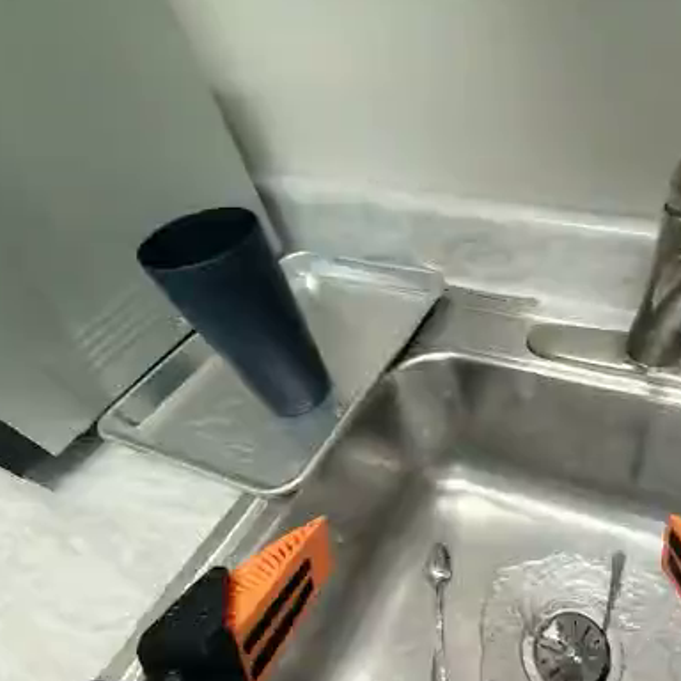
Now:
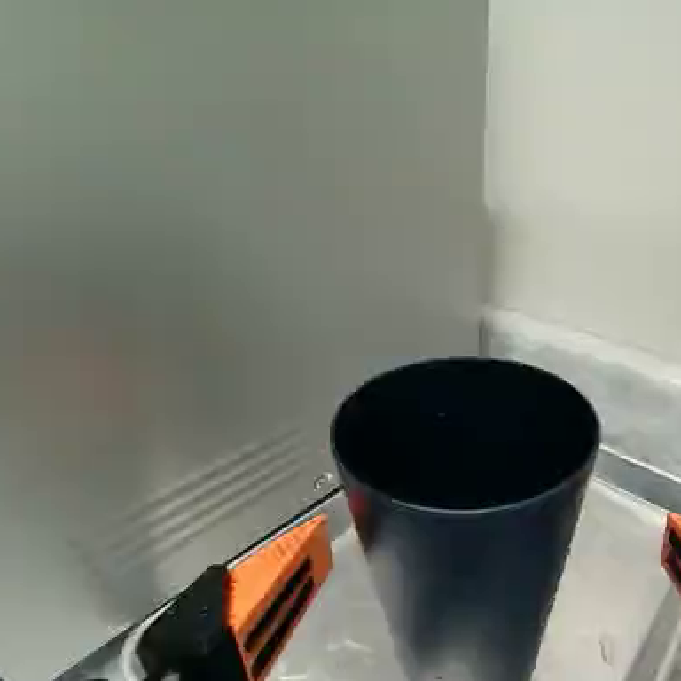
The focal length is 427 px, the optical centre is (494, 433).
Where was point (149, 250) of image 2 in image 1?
[14, 195]
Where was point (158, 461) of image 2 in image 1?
[70, 315]
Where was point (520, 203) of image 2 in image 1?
[251, 83]
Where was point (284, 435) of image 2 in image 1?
[139, 292]
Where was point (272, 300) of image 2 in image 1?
[90, 206]
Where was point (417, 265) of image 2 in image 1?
[180, 157]
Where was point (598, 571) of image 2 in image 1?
[370, 332]
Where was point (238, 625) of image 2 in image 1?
on the gripper
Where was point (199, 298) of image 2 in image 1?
[49, 215]
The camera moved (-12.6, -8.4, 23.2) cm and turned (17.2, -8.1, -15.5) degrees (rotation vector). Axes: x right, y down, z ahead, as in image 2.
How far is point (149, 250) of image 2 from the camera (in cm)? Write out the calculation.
In image 1: (14, 195)
Lens distortion: too large to triangulate
Estimated depth ≈ 16.4 cm
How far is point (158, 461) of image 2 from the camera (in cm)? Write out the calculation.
In image 1: (70, 315)
Lens distortion: too large to triangulate
Estimated depth ≈ 19.9 cm
